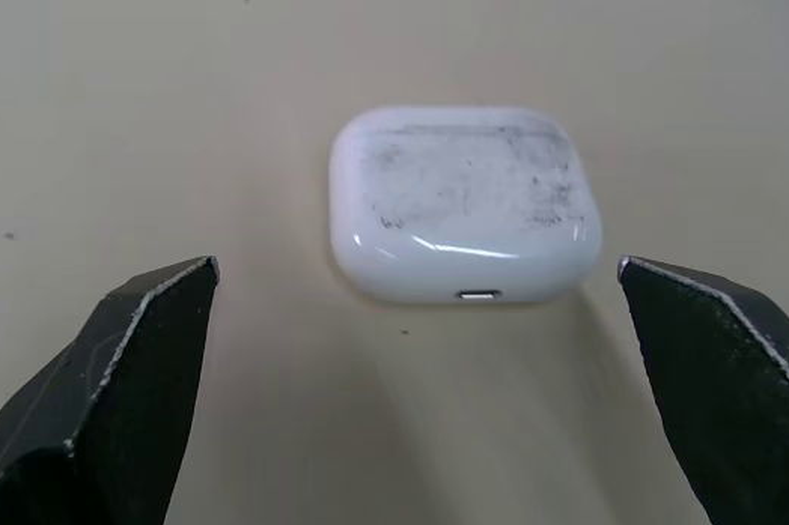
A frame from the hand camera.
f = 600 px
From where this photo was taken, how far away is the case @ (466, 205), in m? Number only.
0.110
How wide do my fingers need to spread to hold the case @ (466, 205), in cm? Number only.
5.0
